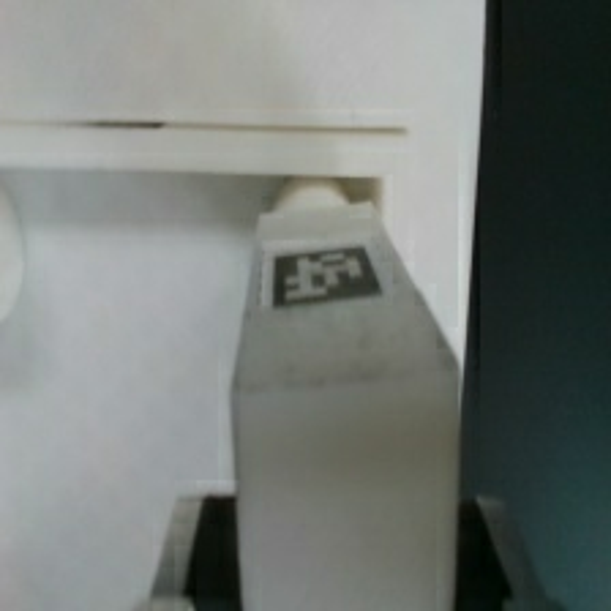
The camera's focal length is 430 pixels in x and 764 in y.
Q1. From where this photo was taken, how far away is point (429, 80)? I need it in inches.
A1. Depth: 4.8 inches.

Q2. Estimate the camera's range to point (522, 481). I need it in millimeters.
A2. Depth: 175 millimeters.

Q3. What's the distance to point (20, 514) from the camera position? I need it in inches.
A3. The depth is 6.5 inches.

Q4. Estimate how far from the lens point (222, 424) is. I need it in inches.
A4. Depth: 6.4 inches.

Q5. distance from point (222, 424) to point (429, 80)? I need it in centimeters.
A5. Just about 10.0 centimeters.

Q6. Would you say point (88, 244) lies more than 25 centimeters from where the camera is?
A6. No.

